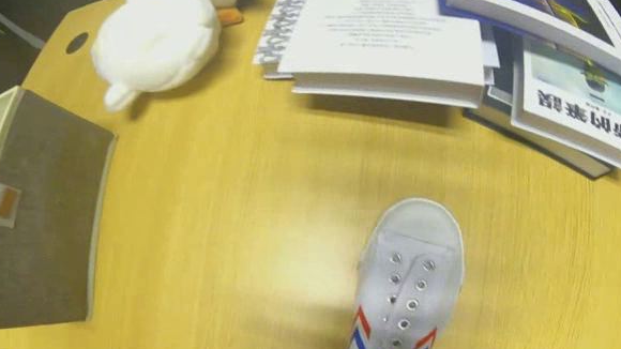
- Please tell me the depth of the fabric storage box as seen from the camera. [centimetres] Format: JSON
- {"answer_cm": 26.3}
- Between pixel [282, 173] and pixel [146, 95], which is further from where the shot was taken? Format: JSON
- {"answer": "pixel [146, 95]"}
